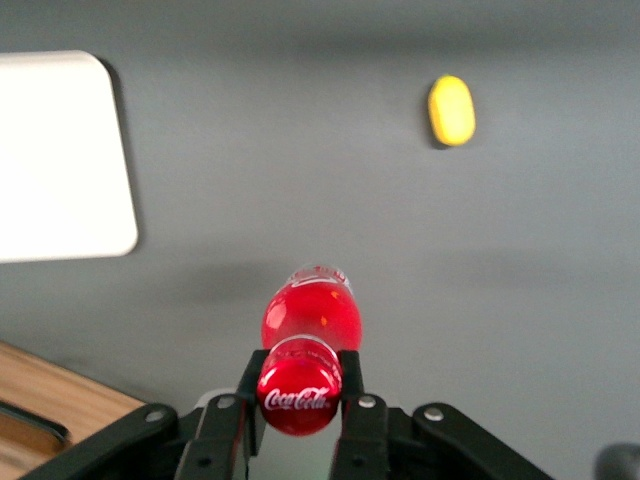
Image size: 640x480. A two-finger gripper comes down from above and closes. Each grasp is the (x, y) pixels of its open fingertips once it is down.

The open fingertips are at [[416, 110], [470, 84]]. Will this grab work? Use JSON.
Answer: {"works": true}

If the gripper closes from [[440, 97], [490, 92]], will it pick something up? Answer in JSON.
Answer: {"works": false, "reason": "finger_hits_object"}

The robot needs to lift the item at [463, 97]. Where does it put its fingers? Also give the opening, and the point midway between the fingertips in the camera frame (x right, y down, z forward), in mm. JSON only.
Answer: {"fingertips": [[428, 141], [467, 83]], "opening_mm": 86, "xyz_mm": [159, -165, 495]}

